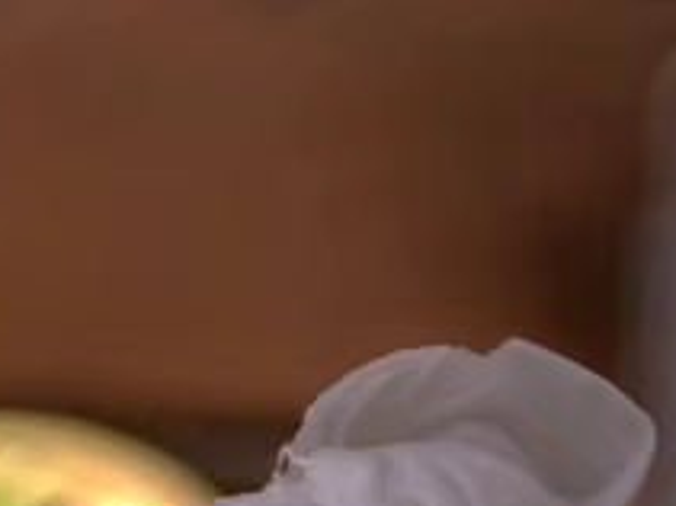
Q: If you measured straight from the point at (405, 312) to the point at (257, 347) with a ruler, what would you get, in metres?
A: 0.043 metres
Q: What's the distance to the point at (405, 312) from the camera position, in metres?
A: 0.306 metres
Q: More than 0.1 metres between the camera and the point at (559, 315)? True or false?
A: true
